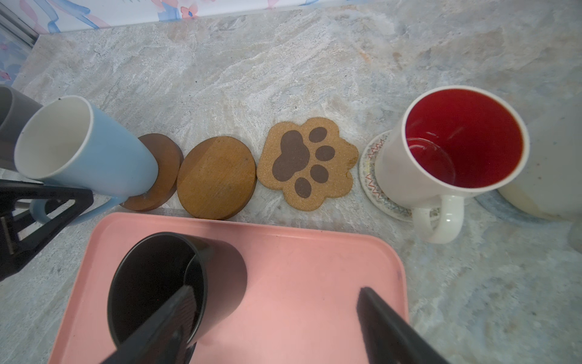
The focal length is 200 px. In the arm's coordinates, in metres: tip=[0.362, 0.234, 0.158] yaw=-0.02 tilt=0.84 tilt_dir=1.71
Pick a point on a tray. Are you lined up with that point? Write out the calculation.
Tray: pixel (294, 321)
Where the gripper would land, going straight down: (296, 278)
Offset right in the image ≈ -0.004 m
Offset up in the image ≈ -0.038 m
Image right, in the arm's axes = (cos(yaw), sin(yaw)) = (cos(-0.02), sin(-0.02)) = (1.000, -0.020)
Image up, in the arm's axes = (-sin(yaw), cos(yaw)) = (0.020, 1.000)
Move = offset right · image right + offset up · image up = -0.004 · (1.000, -0.020) + (-0.038) · (0.020, 1.000) = (-0.005, -0.038) m
Goal = tip + move = (0.362, 0.234) + (-0.005, -0.038) = (0.357, 0.196) m
Length of the move = √((-0.005)² + (-0.038)²) = 0.038 m
Lined up (within 0.02 m)? 0.038 ≥ 0.02, so no
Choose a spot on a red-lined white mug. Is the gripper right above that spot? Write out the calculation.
Red-lined white mug: pixel (455, 150)
Where the gripper would land, going straight down: (296, 278)
Offset right in the image ≈ 0.170 m
Offset up in the image ≈ 0.113 m
Image right, in the arm's axes = (cos(yaw), sin(yaw)) = (cos(-0.02), sin(-0.02)) = (1.000, -0.020)
Image up, in the arm's axes = (-sin(yaw), cos(yaw)) = (0.020, 1.000)
Move = offset right · image right + offset up · image up = 0.170 · (1.000, -0.020) + 0.113 · (0.020, 1.000) = (0.172, 0.110) m
Goal = tip + move = (0.362, 0.234) + (0.172, 0.110) = (0.534, 0.344) m
Length of the move = √(0.172² + 0.110²) = 0.204 m
Lined up (within 0.02 m)? 0.204 ≥ 0.02, so no
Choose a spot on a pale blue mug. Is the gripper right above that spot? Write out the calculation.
Pale blue mug: pixel (94, 158)
Where the gripper would land, going straight down: (296, 278)
Offset right in the image ≈ -0.178 m
Offset up in the image ≈ 0.102 m
Image right, in the arm's axes = (cos(yaw), sin(yaw)) = (cos(-0.02), sin(-0.02)) = (1.000, -0.020)
Image up, in the arm's axes = (-sin(yaw), cos(yaw)) = (0.020, 1.000)
Move = offset right · image right + offset up · image up = -0.178 · (1.000, -0.020) + 0.102 · (0.020, 1.000) = (-0.176, 0.106) m
Goal = tip + move = (0.362, 0.234) + (-0.176, 0.106) = (0.186, 0.340) m
Length of the move = √((-0.176)² + 0.106²) = 0.205 m
Lined up (within 0.02 m)? 0.205 ≥ 0.02, so no
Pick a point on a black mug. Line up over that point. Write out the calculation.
Black mug: pixel (170, 261)
Where the gripper would land, going straight down: (296, 278)
Offset right in the image ≈ -0.123 m
Offset up in the image ≈ 0.018 m
Image right, in the arm's axes = (cos(yaw), sin(yaw)) = (cos(-0.02), sin(-0.02)) = (1.000, -0.020)
Image up, in the arm's axes = (-sin(yaw), cos(yaw)) = (0.020, 1.000)
Move = offset right · image right + offset up · image up = -0.123 · (1.000, -0.020) + 0.018 · (0.020, 1.000) = (-0.123, 0.020) m
Goal = tip + move = (0.362, 0.234) + (-0.123, 0.020) = (0.239, 0.254) m
Length of the move = √((-0.123)² + 0.020²) = 0.125 m
Lined up already (within 0.02 m)? 0.125 ≥ 0.02, so no
